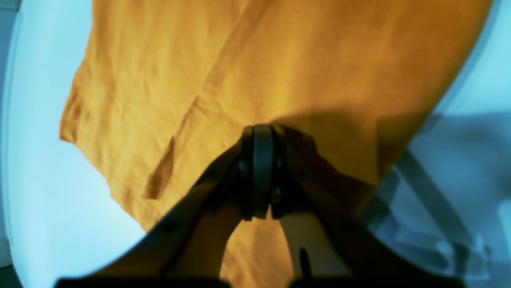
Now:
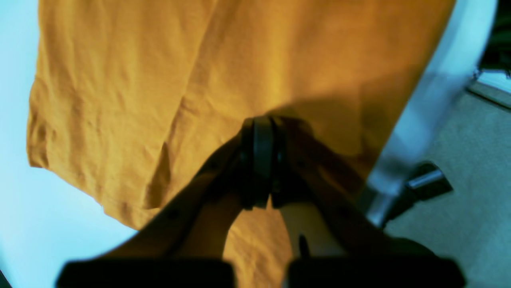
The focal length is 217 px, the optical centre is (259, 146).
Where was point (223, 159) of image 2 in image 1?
on the gripper
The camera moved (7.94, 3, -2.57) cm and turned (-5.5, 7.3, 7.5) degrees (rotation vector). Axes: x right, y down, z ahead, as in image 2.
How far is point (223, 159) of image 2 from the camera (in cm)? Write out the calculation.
Match in image 1: it moves with the camera, so can't triangulate
Depth by eye ~ 9.1 cm
